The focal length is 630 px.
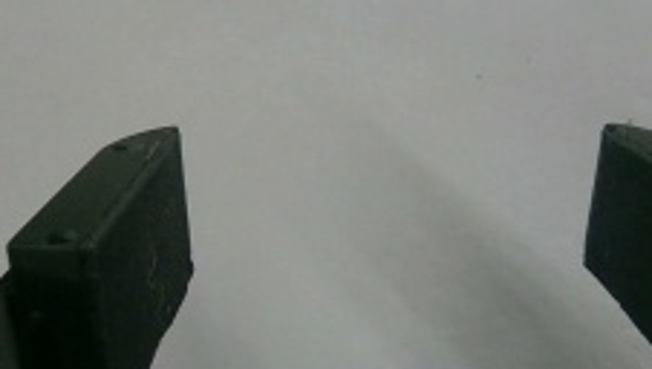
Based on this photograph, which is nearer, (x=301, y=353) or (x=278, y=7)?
(x=301, y=353)

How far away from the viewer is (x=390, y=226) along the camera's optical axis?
0.500 ft

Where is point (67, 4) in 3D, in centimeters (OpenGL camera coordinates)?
(-9.2, 6.4, -22.5)

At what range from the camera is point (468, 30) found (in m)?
0.173

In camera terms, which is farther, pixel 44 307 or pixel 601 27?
pixel 601 27

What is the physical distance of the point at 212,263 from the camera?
0.529 feet

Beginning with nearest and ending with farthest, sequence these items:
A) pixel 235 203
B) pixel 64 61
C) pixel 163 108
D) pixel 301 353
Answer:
pixel 301 353 < pixel 235 203 < pixel 163 108 < pixel 64 61

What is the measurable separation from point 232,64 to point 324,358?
0.309 feet

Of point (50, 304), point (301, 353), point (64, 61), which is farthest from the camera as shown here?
point (64, 61)

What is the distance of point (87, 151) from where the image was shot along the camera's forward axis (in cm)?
19.0

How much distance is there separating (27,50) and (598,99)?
185mm

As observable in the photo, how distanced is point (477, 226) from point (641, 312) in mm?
60

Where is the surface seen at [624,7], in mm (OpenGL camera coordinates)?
(79, 47, -163)

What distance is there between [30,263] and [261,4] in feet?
0.476

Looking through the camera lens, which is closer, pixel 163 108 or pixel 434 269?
pixel 434 269

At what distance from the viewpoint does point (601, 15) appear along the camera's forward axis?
16.4cm

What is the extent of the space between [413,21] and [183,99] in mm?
72

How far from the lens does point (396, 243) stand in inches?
5.90

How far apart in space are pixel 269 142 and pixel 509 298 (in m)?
0.076

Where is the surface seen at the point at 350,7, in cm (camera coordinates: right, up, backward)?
(0.8, 5.4, -18.9)

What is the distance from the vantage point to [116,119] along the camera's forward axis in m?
0.193

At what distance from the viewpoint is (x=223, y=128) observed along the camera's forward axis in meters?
0.180

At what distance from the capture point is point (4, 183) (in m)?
0.194
